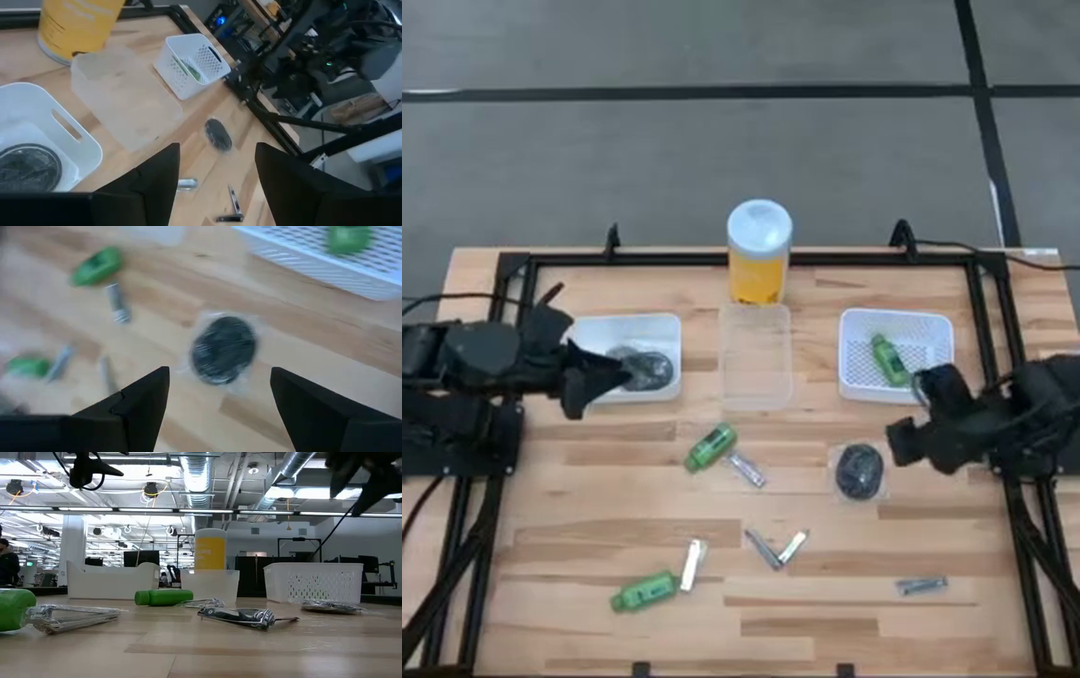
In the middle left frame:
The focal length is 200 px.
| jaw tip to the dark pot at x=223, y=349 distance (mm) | 167 |
